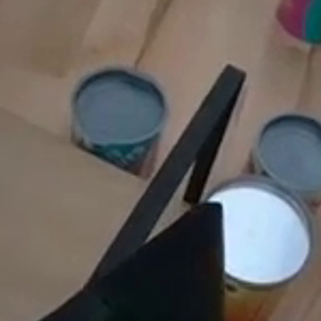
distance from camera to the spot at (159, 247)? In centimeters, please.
9.0 cm
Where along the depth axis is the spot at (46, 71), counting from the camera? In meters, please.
0.551 m
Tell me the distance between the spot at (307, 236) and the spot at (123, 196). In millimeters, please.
123 mm
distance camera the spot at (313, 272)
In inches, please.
19.0 in
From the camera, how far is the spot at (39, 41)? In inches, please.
22.3 in
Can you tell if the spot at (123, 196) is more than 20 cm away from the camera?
yes
